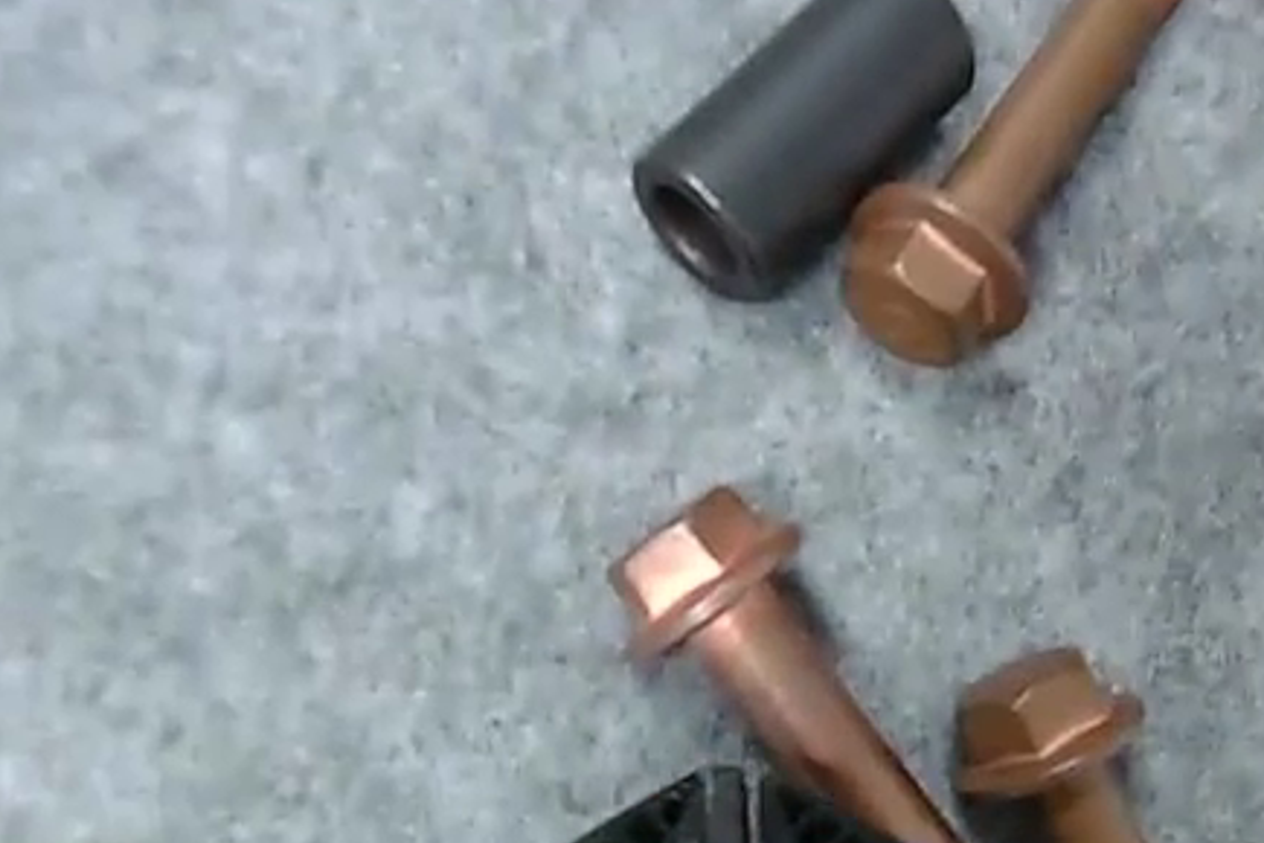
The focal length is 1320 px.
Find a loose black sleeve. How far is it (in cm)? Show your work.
Pixel: (803, 117)
Opposite edges: (672, 258), (952, 4)
Size in pixels = √((952 − 672)² + (258 − 4)²) = 378 px
Real size ≈ 3.7 cm
Depth = focal length × real size ÷ size in pixels = 1320 × 3.7 ÷ 378 = 12.9 cm
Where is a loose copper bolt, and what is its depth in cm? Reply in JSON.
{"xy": [748, 635], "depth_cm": 12.1}
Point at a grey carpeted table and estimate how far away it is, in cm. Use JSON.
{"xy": [257, 492], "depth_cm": 12.1}
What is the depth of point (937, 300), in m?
0.124
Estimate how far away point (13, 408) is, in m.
0.118
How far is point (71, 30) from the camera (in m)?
0.124
